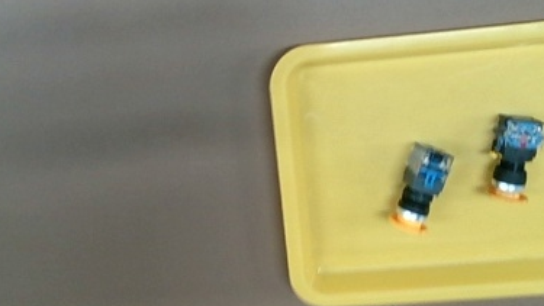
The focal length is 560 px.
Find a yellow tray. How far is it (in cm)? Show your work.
Position in the image: (356, 142)
Opposite edges: (459, 30), (483, 299)
Size in pixels = sqrt((483 - 459)^2 + (299 - 30)^2) = 270 px
Actual size ≈ 26.4 cm
Distance = focal length * actual size / size in pixels = 560 * 26.4 / 270 = 54.8 cm
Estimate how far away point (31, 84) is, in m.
0.552
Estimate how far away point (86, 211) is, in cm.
58.2
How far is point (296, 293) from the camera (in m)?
0.559
